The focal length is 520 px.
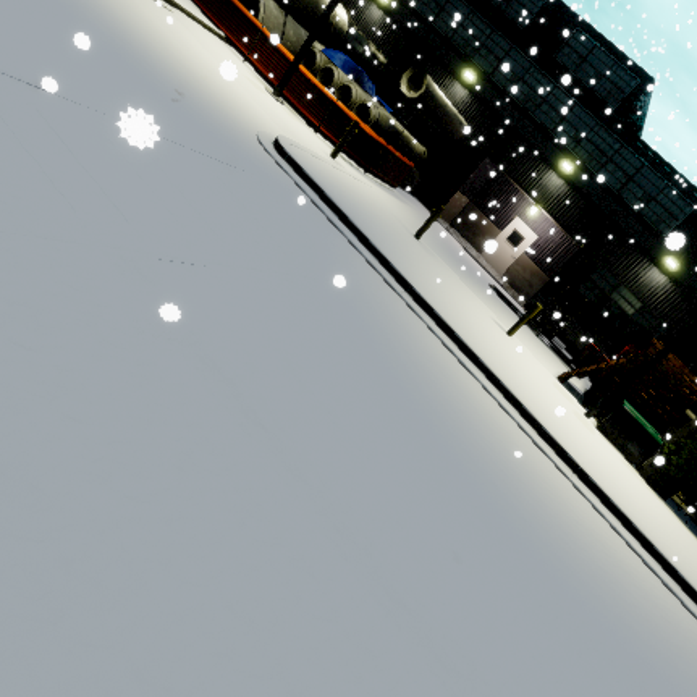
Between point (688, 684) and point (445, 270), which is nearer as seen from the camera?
point (688, 684)

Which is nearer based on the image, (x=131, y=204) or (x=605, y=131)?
(x=131, y=204)

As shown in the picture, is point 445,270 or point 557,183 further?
point 557,183

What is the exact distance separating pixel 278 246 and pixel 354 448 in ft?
13.4

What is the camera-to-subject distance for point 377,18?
26.3 m

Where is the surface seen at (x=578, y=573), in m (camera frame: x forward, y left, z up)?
(6.47, -3.10, -3.03)

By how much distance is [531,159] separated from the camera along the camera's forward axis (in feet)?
75.2

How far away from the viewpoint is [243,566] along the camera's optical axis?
3284 mm

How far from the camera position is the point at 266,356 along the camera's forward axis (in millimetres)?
5476

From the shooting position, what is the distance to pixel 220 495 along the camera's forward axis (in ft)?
11.9

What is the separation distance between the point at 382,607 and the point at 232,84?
15.1 m

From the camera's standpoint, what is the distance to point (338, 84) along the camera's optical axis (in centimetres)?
2110

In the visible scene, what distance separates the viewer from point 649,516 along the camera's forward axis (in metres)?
10.2

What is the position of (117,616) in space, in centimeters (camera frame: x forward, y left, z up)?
(259, 116, -136)

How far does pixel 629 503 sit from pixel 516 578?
237 inches

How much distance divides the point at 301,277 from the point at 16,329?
181 inches

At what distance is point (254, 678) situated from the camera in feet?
9.05

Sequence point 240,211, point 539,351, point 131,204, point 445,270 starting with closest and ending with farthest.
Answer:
point 131,204 < point 240,211 < point 445,270 < point 539,351

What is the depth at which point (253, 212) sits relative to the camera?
8.57 m

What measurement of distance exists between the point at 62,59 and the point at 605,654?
34.5ft

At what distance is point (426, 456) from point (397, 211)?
44.8 feet

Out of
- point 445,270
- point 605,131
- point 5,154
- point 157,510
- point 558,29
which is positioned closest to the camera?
point 157,510

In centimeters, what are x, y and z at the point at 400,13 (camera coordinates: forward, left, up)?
(2570, -255, 1544)
